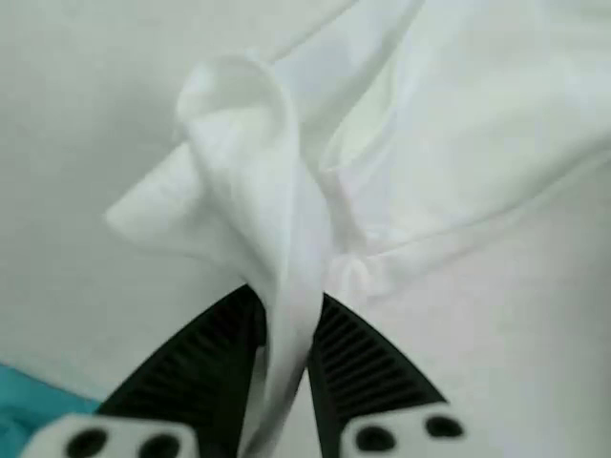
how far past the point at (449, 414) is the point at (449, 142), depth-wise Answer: About 100 mm
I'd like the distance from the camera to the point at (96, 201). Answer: About 195 mm
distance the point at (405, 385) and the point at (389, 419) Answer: About 14 mm
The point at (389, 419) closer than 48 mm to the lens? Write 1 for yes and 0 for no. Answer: 0
